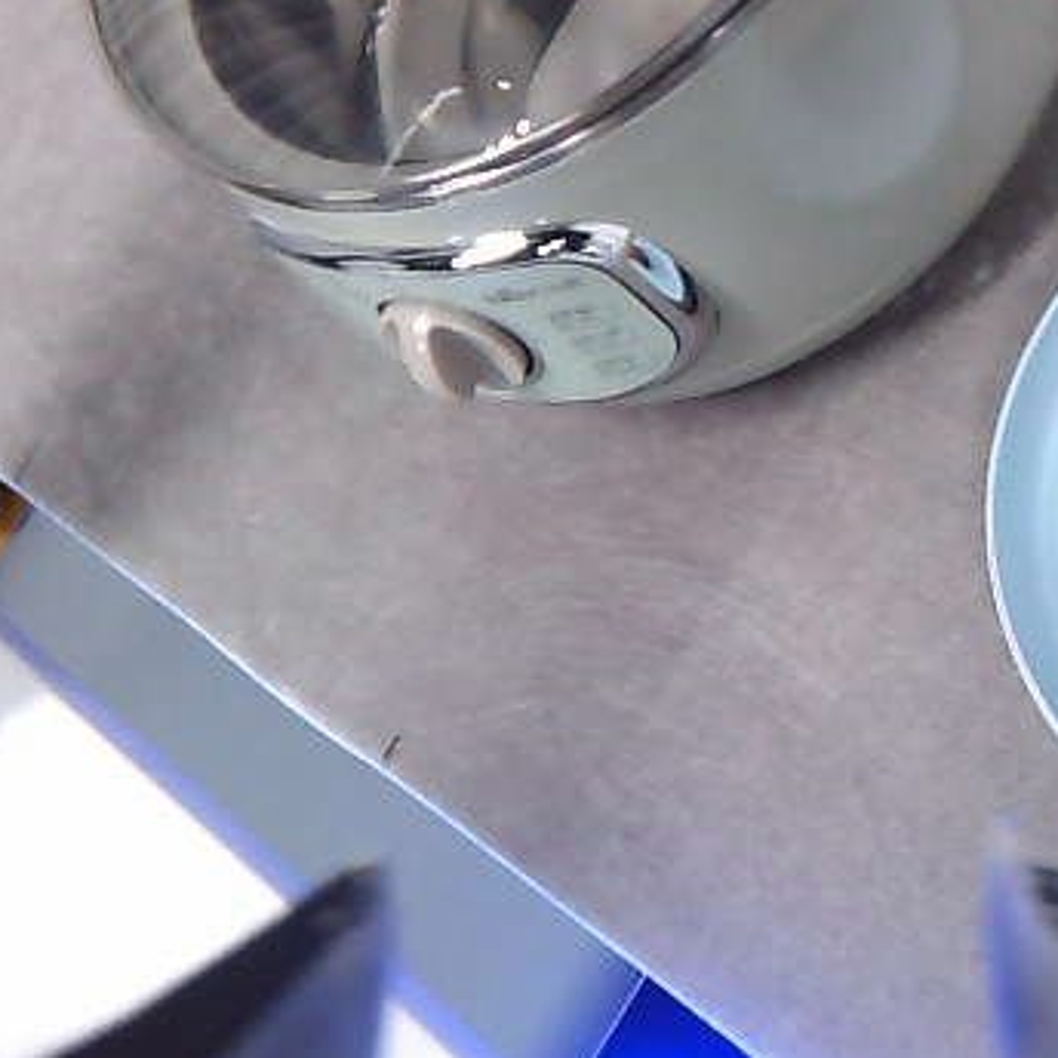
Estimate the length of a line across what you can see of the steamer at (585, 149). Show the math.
Actual size ≈ 20.6 cm
Opposite edges: (176, 149), (1019, 149)
Size in the image = 1019 - 176 = 843 px
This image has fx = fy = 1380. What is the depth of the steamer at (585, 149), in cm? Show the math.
Depth = focal length × actual size / size in the image = 1380 × 20.6 / 843 = 33.7 cm
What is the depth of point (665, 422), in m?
0.422
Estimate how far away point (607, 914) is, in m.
0.391
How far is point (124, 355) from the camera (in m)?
0.529
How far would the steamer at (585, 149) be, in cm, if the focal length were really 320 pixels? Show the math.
Depth = focal length × actual size / size in the image = 320 × 20.6 / 843 = 7.8 cm
